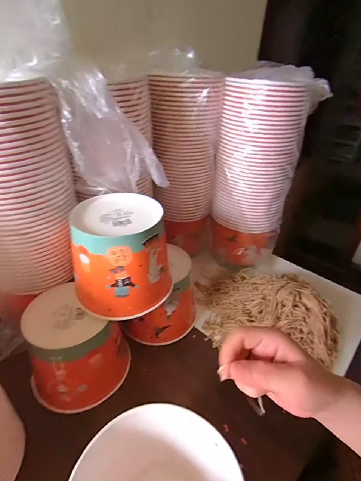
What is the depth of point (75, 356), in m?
0.39
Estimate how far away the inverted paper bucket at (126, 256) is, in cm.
43.7
